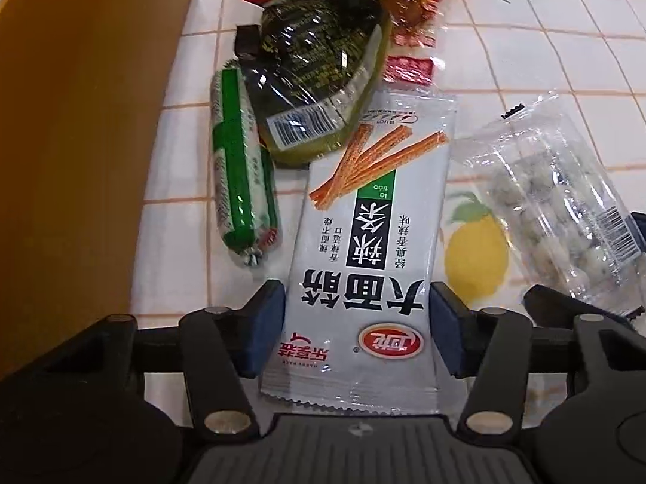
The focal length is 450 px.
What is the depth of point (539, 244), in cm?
17.9
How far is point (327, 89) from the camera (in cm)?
17.9
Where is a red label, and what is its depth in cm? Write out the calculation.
Location: (392, 342)
Edge pixels: (358, 341), (423, 341)
Apparent span = 423 - 358 = 65 px
Physical span ≈ 2.3 cm
Depth = focal length × physical span / apparent span = 450 × 2.3 / 65 = 15.9 cm
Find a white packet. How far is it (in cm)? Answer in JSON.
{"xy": [356, 336], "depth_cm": 15.2}
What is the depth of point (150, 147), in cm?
18.5
